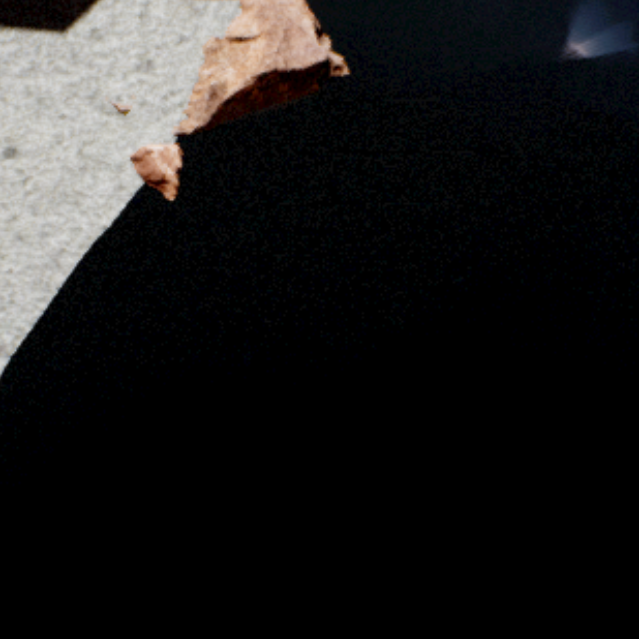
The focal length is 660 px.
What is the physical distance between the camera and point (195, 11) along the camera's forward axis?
9988mm

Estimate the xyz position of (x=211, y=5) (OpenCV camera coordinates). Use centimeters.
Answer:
(-175, -504, 1012)

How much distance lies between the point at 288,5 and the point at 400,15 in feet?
5.86

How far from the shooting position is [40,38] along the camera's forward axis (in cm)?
893

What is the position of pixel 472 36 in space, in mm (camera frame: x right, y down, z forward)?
(2321, -4405, 10046)

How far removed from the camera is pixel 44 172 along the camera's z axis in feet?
27.5

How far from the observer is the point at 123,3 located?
377 inches

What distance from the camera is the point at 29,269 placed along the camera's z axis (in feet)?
26.1

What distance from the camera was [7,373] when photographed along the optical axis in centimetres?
747

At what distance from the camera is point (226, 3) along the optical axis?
10.2 m

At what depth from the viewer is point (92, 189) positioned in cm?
852

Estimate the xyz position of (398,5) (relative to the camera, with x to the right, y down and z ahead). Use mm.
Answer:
(1227, -5092, 10379)

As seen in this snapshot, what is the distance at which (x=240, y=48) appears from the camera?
31.9 ft
